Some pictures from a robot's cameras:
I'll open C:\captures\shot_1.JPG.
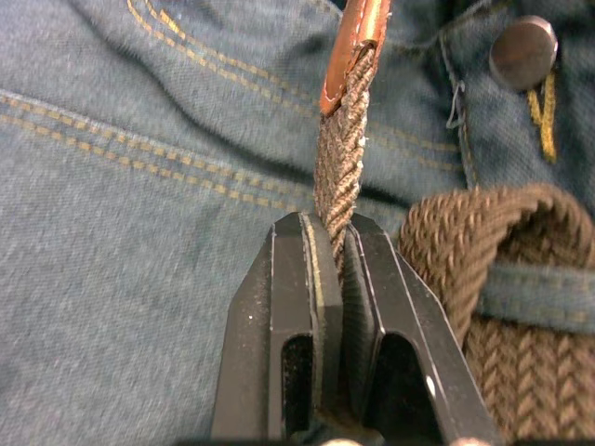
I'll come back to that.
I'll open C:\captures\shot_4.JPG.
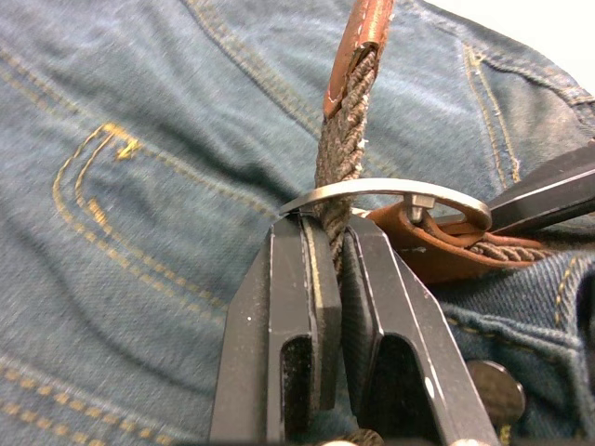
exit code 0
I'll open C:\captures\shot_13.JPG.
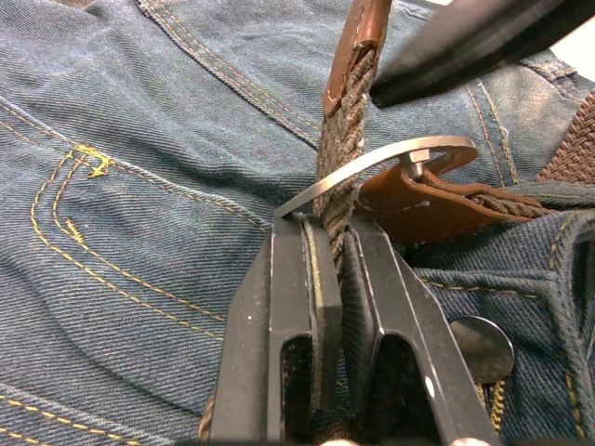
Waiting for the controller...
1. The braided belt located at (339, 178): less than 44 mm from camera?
No.
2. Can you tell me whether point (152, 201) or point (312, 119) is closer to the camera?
Point (152, 201).
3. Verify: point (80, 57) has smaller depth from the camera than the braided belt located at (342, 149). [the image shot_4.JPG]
No.
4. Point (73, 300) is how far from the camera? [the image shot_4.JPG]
~109 mm.
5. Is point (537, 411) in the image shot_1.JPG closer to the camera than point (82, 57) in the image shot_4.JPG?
Yes.
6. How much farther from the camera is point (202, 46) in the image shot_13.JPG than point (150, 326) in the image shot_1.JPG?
97 mm.
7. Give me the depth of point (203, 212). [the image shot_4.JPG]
~132 mm.
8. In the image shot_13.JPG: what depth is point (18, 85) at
~156 mm.
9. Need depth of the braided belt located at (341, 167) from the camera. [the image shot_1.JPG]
~71 mm.
